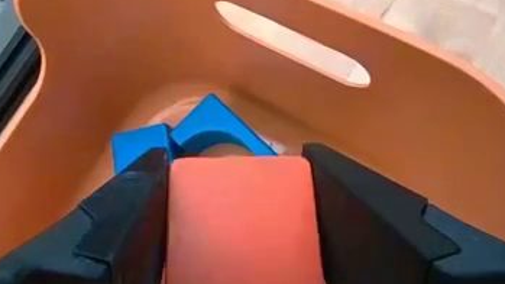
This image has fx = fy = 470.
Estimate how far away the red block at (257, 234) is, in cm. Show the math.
Real size ≈ 2.9 cm
Edge pixels: (167, 234), (317, 234)
Size in pixels = 317 - 167 = 150 px
Distance from the camera = focal length * real size / size in pixels = 470 * 2.9 / 150 = 9.1 cm
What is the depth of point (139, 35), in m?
0.21
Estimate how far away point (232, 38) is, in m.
0.19
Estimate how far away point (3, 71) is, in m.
0.28
